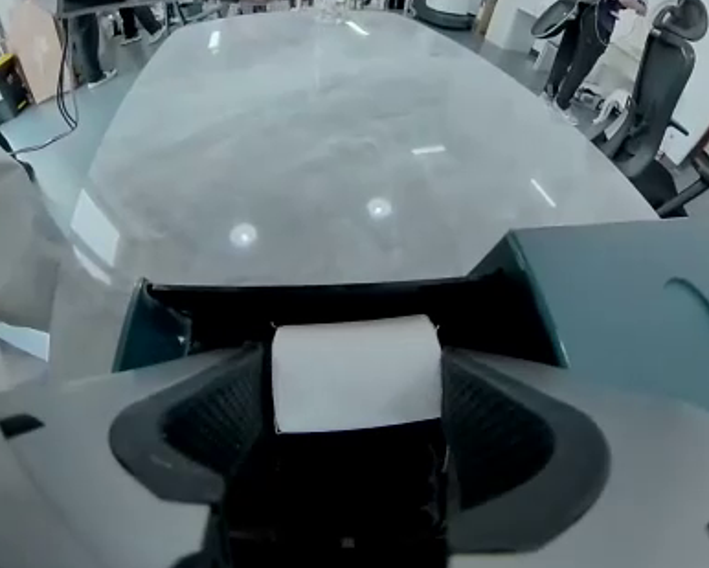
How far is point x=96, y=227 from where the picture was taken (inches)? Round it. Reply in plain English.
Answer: Along the camera's viewing axis, point x=96, y=227 is 7 inches out.
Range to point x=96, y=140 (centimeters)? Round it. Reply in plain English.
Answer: From the lens, point x=96, y=140 is about 138 centimeters away.
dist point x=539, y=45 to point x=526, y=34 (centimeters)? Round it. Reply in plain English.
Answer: Point x=539, y=45 and point x=526, y=34 are 26 centimeters apart.
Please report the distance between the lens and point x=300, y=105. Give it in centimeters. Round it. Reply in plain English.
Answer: Point x=300, y=105 lies at roughly 29 centimeters from the camera.
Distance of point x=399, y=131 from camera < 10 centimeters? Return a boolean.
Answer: False
